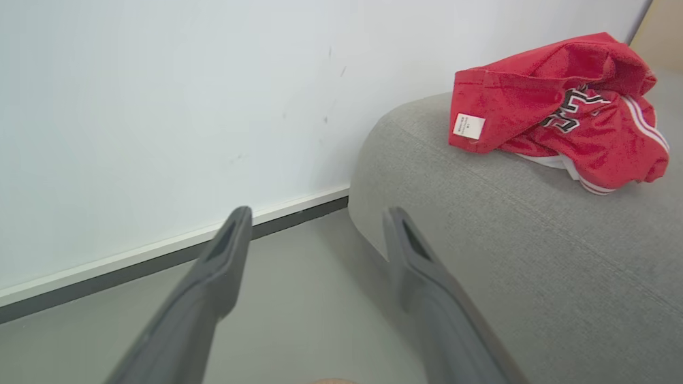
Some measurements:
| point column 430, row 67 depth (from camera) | 74.4cm |
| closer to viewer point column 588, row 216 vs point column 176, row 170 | Point column 588, row 216 |
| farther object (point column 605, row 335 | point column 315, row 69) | Point column 315, row 69 |
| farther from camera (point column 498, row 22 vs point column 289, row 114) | Point column 498, row 22 |
